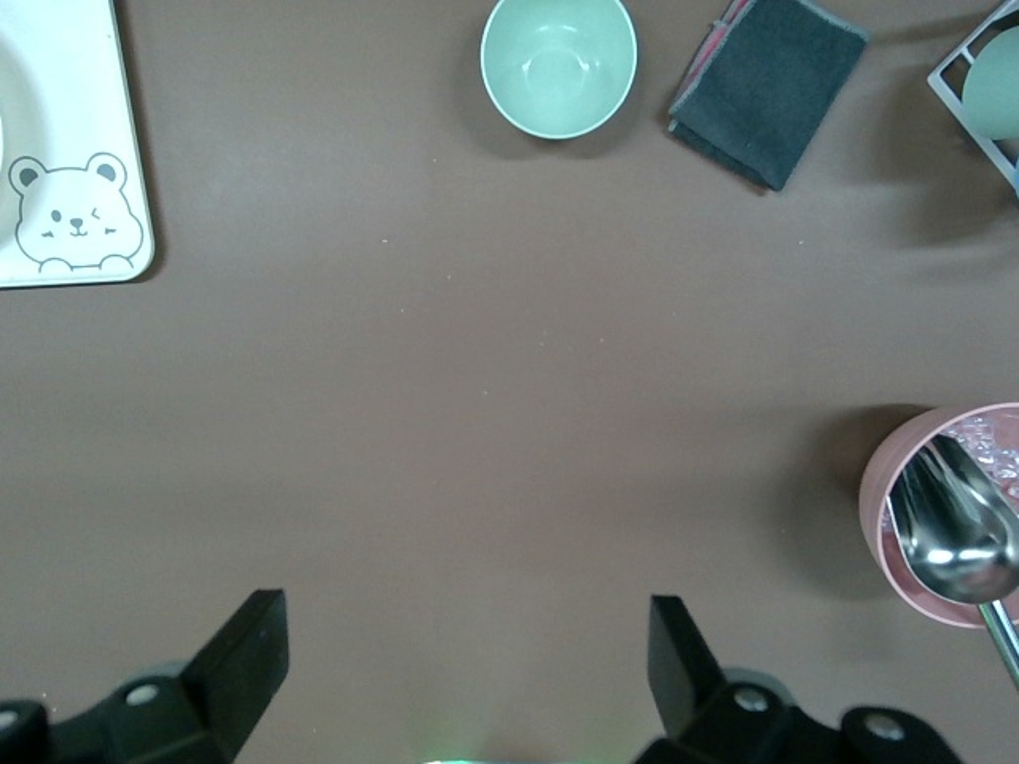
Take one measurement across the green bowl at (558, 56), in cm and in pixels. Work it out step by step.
Real size: about 12.1 cm
Opposite edges: (483, 70), (634, 70)
Size in pixels = 634 - 483 = 151 px
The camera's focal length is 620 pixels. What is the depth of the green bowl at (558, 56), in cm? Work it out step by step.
Depth = focal length * real size / size in pixels = 620 * 12.1 / 151 = 49.7 cm
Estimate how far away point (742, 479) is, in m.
0.594
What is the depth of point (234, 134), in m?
0.536
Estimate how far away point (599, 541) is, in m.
0.608
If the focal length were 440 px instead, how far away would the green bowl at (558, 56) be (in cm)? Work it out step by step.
Depth = focal length * real size / size in pixels = 440 * 12.1 / 151 = 35.3 cm
